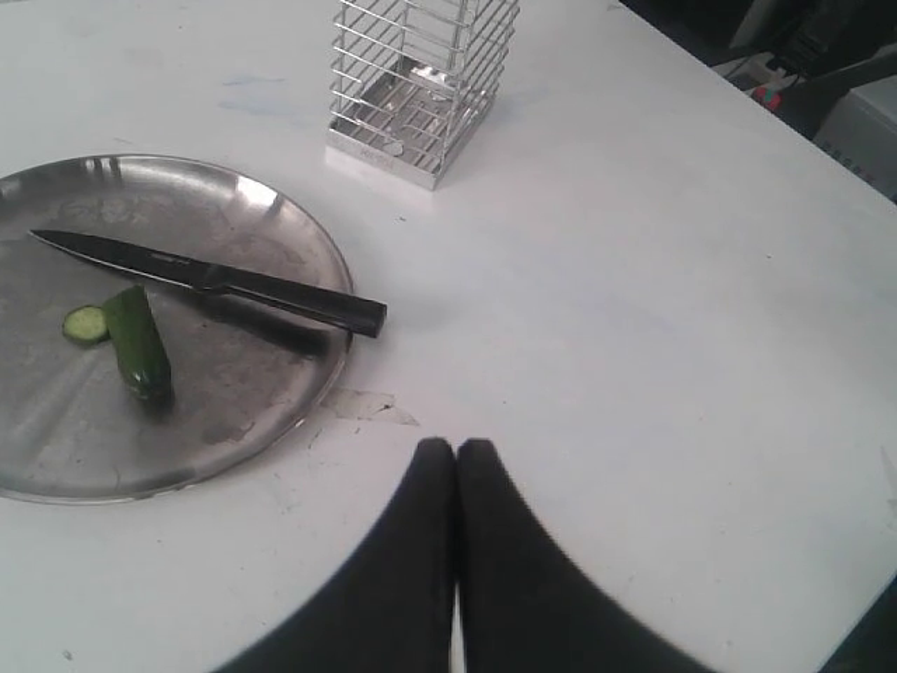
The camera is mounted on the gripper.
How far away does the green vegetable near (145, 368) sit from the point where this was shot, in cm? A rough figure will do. 37 centimeters
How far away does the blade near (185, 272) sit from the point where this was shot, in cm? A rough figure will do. 43 centimeters
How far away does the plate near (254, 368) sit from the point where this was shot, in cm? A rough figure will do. 41 centimeters
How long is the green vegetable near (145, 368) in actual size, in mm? 66 millimeters
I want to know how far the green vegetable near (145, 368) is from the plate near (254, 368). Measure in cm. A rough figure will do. 6 centimeters
